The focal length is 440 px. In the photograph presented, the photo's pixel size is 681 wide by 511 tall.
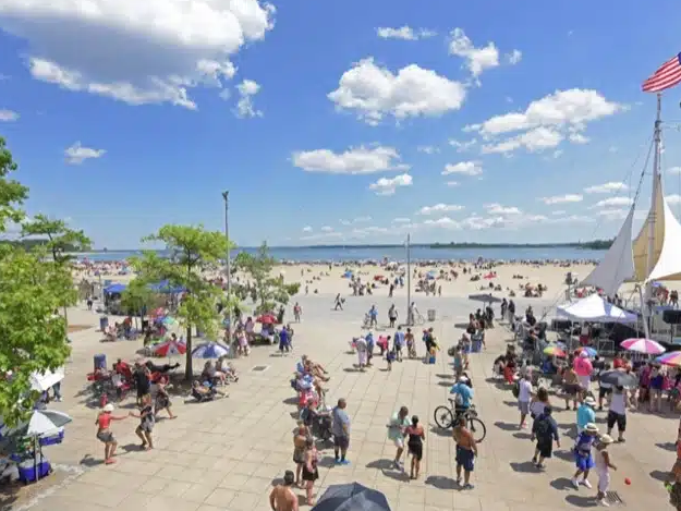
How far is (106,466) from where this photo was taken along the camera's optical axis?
9899mm

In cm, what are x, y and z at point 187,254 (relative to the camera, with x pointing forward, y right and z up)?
(1529, -527, 3)

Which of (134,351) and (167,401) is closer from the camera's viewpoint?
(167,401)

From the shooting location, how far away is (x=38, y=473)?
937cm

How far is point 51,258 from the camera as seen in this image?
30.1 meters

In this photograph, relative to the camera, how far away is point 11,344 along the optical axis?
7.93 metres

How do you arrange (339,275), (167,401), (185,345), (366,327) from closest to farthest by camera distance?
(167,401) → (185,345) → (366,327) → (339,275)

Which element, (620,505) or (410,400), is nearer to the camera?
(620,505)

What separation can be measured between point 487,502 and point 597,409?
22.1 ft

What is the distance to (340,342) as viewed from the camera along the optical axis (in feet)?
73.7

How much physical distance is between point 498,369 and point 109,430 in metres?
12.7

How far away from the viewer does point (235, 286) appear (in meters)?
38.9

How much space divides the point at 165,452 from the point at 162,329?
1272 cm

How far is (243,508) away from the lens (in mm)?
8235

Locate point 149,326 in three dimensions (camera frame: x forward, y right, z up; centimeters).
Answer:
(2292, -987, -367)

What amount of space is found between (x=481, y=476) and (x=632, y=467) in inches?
133

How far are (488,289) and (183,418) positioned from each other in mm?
39937

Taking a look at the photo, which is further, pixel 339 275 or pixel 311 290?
pixel 339 275

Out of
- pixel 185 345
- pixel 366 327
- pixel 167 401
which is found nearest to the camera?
pixel 167 401

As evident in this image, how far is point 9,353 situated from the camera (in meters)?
7.86

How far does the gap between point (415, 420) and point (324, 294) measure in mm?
36365

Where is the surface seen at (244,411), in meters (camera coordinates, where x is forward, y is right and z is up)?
(13.15, -2.84, -4.61)

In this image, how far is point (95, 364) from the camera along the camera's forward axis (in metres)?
16.3
